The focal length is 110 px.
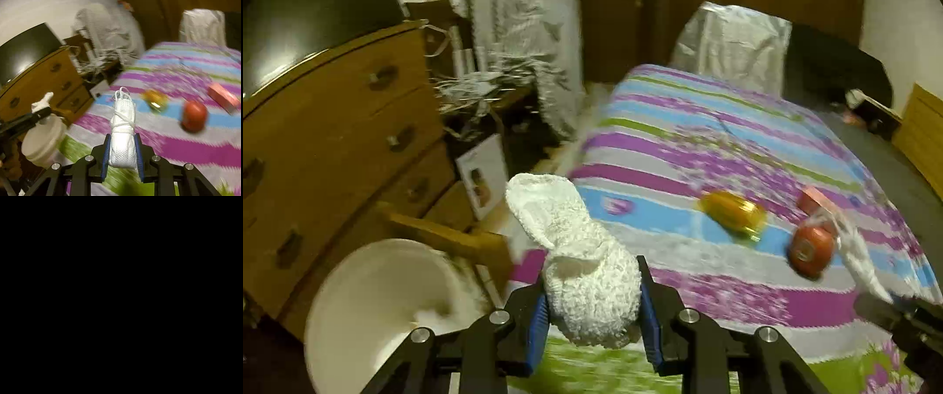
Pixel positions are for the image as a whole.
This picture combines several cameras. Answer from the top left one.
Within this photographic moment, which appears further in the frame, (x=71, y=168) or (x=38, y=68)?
(x=38, y=68)

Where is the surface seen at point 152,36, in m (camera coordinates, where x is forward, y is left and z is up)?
(2.273, -0.737, 1.456)

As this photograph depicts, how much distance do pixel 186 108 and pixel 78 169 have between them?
24.3cm

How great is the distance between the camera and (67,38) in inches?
46.99

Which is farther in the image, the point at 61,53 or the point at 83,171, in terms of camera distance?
the point at 61,53

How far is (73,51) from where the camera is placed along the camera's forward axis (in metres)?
1.24

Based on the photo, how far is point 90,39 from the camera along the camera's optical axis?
1.42m

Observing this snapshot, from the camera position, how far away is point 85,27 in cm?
132.5

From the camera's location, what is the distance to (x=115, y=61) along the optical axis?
1.30 metres

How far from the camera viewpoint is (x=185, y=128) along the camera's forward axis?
0.24m

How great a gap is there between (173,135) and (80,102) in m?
0.97

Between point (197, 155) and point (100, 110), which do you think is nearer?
point (197, 155)

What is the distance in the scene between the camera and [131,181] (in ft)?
0.57

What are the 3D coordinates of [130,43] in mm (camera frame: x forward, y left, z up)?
(1554, -142, 828)

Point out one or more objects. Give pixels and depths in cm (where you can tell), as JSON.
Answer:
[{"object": "white bin", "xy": [43, 144], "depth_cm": 30.5}, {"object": "pink box", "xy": [223, 97]}, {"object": "striped bedspread", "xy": [204, 148], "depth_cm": 17.5}]

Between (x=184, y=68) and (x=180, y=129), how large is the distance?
1.249 feet

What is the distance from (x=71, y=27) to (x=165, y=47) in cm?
129.1

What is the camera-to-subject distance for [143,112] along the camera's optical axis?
333 millimetres
